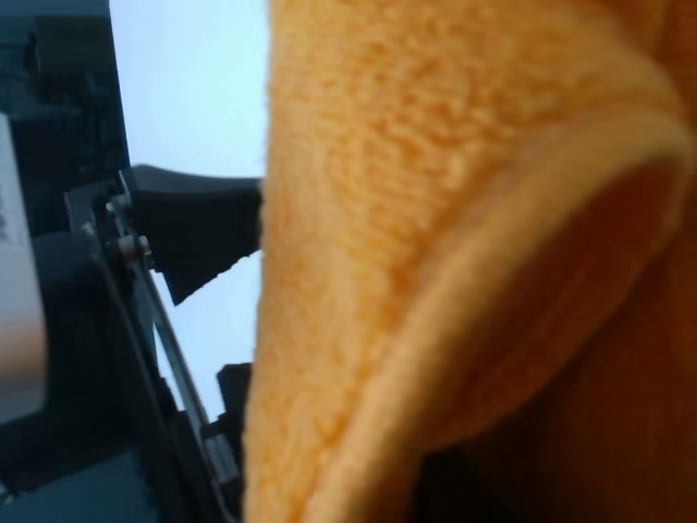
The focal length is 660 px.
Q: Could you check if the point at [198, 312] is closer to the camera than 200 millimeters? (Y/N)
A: N
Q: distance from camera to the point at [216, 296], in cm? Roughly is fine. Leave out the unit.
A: 39
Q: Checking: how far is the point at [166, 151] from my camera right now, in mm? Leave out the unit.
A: 402
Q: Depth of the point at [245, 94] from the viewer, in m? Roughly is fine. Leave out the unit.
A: 0.28
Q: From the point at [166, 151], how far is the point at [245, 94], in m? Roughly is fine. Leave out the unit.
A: 0.14
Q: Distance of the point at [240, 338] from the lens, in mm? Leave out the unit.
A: 367
